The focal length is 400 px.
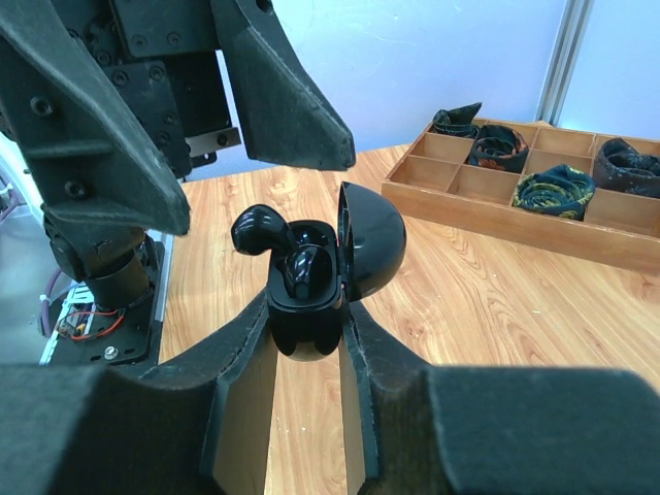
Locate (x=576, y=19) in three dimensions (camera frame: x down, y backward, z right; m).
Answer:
(-0.391, -0.687, 0.433)

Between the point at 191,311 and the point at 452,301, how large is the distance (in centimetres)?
30.5

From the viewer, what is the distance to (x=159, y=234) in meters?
0.593

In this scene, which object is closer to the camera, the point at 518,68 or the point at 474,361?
the point at 474,361

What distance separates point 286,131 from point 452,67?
25.96 inches

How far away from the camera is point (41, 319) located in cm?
47.9

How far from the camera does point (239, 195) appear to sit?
2.182 feet

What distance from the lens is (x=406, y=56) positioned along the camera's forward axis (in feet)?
2.238

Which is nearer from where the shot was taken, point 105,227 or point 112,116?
point 112,116

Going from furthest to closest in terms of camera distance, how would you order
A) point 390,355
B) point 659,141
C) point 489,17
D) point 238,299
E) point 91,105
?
point 489,17
point 659,141
point 238,299
point 91,105
point 390,355

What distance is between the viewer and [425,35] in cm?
66.9

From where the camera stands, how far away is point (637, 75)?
2.021ft

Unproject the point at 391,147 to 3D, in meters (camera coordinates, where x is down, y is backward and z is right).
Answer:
(-0.181, -0.750, 0.120)

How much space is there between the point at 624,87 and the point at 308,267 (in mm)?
770

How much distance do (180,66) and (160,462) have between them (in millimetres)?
171

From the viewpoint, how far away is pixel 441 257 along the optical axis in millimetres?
512

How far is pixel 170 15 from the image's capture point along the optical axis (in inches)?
6.44

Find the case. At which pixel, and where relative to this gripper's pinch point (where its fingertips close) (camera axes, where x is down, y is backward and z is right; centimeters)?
[304, 320], offset (0.0, 4.6, 0.1)
